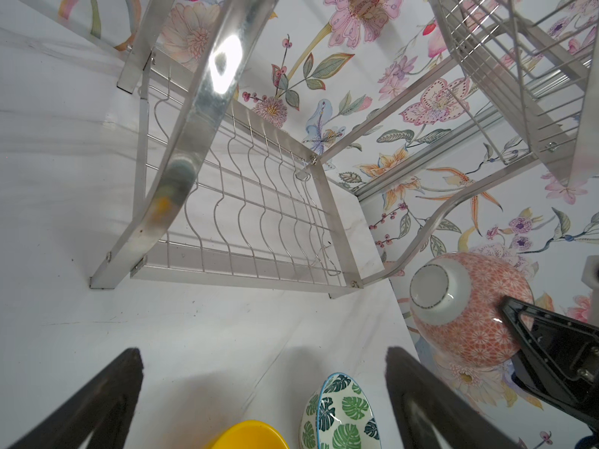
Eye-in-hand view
**How far away from the fingertips is the bowl at (469,313)? [inches]**
About 9.5 inches.

